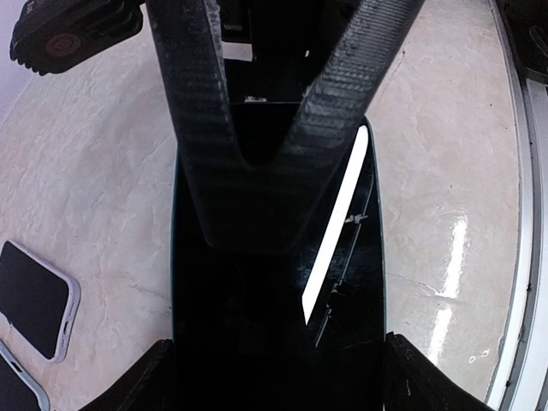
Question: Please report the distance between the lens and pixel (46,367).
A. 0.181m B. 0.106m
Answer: A

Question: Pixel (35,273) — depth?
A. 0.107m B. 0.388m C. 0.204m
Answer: C

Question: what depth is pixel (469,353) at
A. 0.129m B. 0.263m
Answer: A

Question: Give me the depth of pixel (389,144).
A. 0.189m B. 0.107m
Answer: A

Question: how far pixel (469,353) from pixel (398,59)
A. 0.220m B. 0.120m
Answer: A

